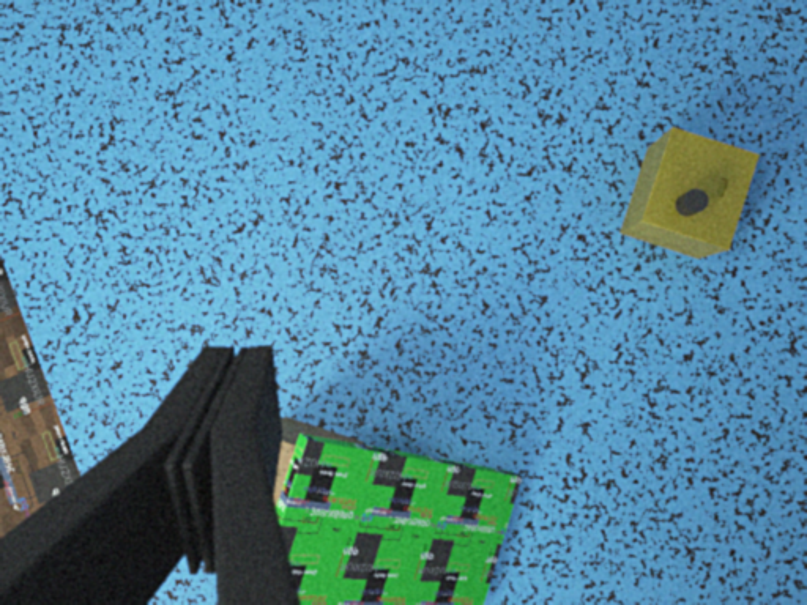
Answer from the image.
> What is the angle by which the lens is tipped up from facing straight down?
4 degrees
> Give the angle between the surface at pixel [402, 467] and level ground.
35 degrees
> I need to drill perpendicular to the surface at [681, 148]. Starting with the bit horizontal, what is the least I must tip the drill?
90 degrees
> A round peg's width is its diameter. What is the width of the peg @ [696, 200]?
14 millimetres
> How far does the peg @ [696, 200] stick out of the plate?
12 millimetres
